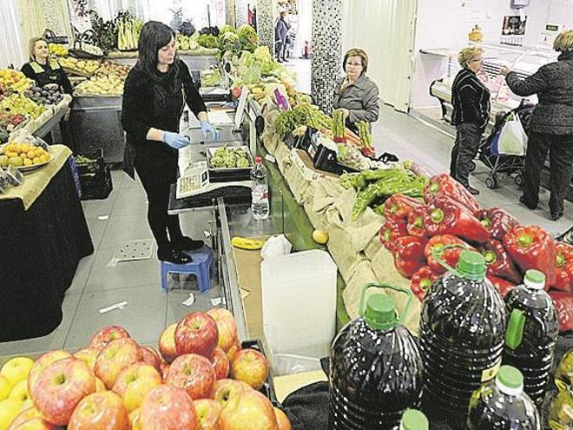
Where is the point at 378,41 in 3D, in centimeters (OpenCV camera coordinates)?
(215, -408, 1186)

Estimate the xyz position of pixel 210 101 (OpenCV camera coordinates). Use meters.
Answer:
(-0.98, -1.46, 6.47)

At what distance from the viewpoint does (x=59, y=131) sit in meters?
6.53

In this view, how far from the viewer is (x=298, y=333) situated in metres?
2.03

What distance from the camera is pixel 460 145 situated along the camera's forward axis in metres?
5.86

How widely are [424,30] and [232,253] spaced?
8.76 meters

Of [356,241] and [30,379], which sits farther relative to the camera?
[356,241]

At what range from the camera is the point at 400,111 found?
1085cm

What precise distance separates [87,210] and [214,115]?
195 centimetres

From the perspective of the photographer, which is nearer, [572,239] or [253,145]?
[572,239]

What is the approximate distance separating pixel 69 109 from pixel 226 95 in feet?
7.01

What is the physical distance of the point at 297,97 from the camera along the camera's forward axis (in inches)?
177

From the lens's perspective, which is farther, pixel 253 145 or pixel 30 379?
pixel 253 145

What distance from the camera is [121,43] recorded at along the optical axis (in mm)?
8948

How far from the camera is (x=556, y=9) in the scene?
32.9 feet

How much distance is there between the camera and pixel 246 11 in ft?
43.5

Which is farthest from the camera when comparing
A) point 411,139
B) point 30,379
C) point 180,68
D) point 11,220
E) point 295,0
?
point 295,0

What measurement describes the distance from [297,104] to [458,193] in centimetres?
247

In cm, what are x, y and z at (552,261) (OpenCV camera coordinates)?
(76, 13, 145)

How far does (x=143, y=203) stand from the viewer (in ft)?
19.6

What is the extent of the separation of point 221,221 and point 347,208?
1.23 meters

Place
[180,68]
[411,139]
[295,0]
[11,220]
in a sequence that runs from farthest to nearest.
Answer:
[295,0]
[411,139]
[180,68]
[11,220]

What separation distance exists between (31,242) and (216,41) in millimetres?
6606
